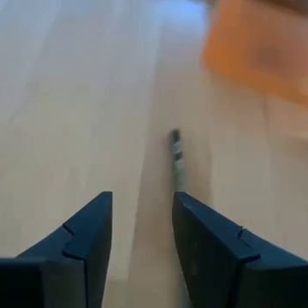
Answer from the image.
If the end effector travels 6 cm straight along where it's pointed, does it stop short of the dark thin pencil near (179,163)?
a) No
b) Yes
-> b) Yes
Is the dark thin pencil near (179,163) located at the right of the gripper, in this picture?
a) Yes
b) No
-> a) Yes
